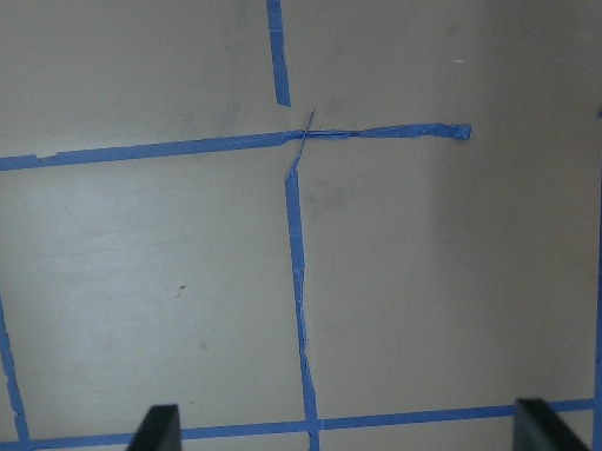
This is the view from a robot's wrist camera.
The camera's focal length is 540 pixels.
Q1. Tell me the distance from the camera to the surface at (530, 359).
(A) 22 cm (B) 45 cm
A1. (B) 45 cm

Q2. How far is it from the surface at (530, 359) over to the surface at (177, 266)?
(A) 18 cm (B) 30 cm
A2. (B) 30 cm

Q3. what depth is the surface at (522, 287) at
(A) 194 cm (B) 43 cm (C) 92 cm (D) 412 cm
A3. (B) 43 cm

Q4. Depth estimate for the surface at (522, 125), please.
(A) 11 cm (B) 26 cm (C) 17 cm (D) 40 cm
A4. (D) 40 cm

